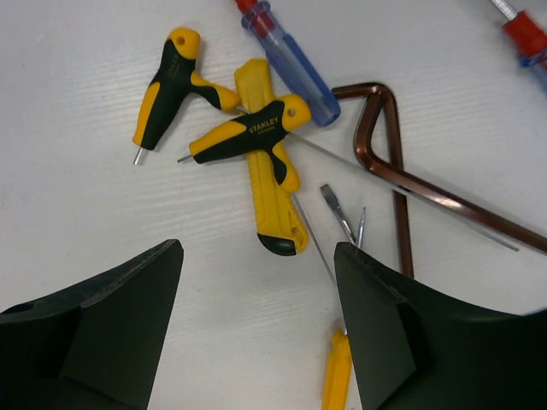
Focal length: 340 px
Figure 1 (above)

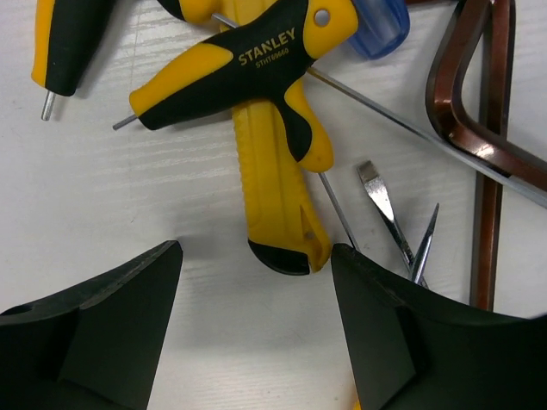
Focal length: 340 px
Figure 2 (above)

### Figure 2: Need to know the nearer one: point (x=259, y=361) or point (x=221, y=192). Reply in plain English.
Of point (x=259, y=361) and point (x=221, y=192), the camera is closer to point (x=221, y=192).

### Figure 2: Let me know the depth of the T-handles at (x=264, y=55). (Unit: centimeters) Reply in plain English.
As far as I can tell, the T-handles at (x=264, y=55) is 10.6 centimeters from the camera.

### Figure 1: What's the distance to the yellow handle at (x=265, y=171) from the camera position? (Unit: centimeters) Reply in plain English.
The yellow handle at (x=265, y=171) is at a depth of 21.0 centimeters.

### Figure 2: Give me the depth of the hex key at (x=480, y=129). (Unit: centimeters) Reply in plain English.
The depth of the hex key at (x=480, y=129) is 12.0 centimeters.

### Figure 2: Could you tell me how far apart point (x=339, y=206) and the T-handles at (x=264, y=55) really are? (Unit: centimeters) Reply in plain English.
The real-world distance between point (x=339, y=206) and the T-handles at (x=264, y=55) is approximately 6.9 centimeters.

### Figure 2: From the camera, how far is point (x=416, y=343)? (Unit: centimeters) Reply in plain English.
The estimated depth of point (x=416, y=343) from the camera is 6.8 centimeters.

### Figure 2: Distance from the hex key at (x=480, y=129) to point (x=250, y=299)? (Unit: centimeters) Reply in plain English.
Measured point to point, point (x=250, y=299) and the hex key at (x=480, y=129) are 11.9 centimeters apart.

